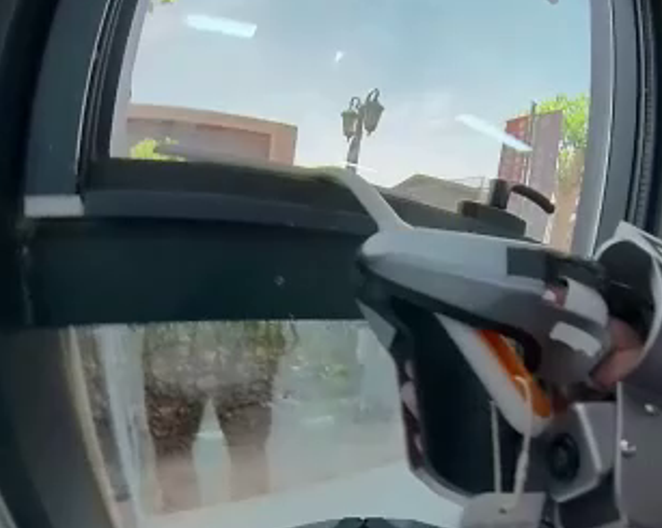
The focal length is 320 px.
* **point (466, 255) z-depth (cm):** 12.0
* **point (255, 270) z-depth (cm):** 21.9
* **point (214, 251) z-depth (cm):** 20.6
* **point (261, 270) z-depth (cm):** 22.1
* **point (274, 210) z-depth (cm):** 21.0
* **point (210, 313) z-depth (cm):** 21.1
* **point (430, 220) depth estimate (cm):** 28.0
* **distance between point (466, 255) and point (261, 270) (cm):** 14.1
